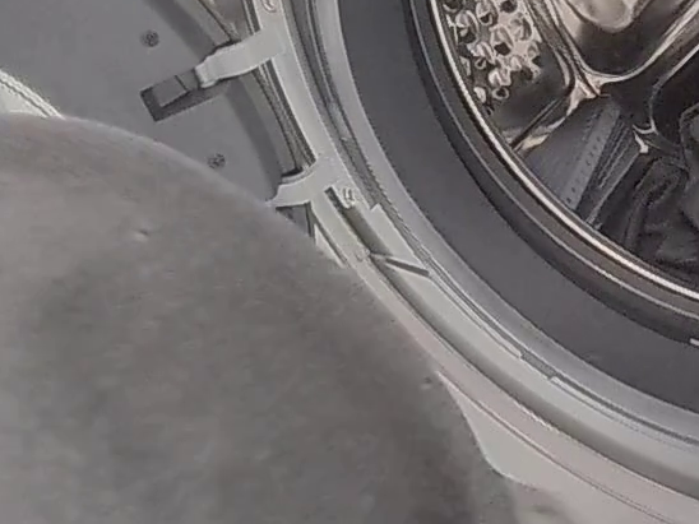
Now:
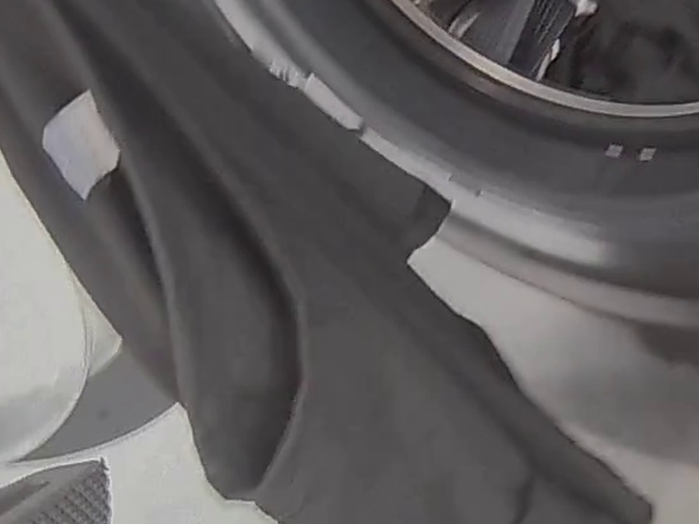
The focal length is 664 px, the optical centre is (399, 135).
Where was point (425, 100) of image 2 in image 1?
[505, 254]
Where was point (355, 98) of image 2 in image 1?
[420, 237]
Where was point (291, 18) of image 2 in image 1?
[377, 139]
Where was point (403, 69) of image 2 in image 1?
[477, 209]
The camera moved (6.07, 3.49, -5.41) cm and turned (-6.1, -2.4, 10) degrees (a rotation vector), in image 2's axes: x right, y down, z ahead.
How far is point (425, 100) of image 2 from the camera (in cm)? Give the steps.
In image 1: (505, 254)
Lens distortion: small
With the camera's turn undone = (505, 254) rotated by (6.1, 2.4, -10) degrees = (545, 161)
Disparity in x = 545 - 425 = 120 px
Pixels from centre = 545 - 399 = 146 px
Depth = (focal length × move right - pixels from centre × move ahead) / disparity = (664 × 6.07 - 146 × (-5.41)) / 120 = (4030.48 - (-789.86)) / 120 = 4820.34 / 120 = 40.2 cm
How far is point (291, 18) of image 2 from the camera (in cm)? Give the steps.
In image 1: (377, 139)
Lens distortion: small
With the camera's turn undone = (377, 139) rotated by (6.1, 2.4, -10) degrees = (400, 70)
Disparity in x = 400 - 291 = 109 px
Pixels from centre = 400 - 399 = 1 px
Depth = (focal length × move right - pixels from centre × move ahead) / disparity = (664 × 6.07 - 1 × (-5.41)) / 109 = (4030.48 - (-5.41)) / 109 = 4035.89 / 109 = 37.0 cm
